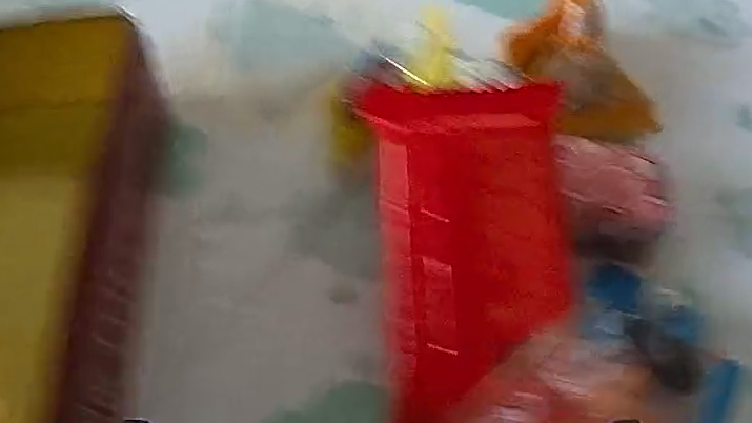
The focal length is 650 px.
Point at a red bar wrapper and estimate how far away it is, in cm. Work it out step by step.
Pixel: (470, 203)
Opposite edges: (387, 279), (569, 267)
Size in the image = sqrt((569 - 387)^2 + (279 - 267)^2) = 182 px
Real size: about 5.2 cm
Depth = focal length * real size / size in the image = 650 * 5.2 / 182 = 18.6 cm
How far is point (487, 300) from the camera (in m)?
0.18
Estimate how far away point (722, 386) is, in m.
0.18
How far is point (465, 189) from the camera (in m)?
0.18
